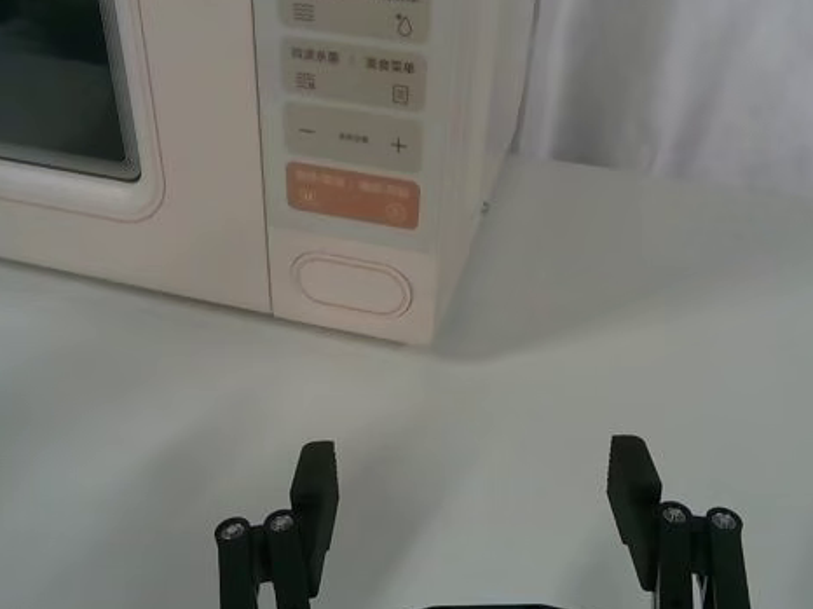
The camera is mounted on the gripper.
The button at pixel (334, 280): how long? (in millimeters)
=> 56 mm
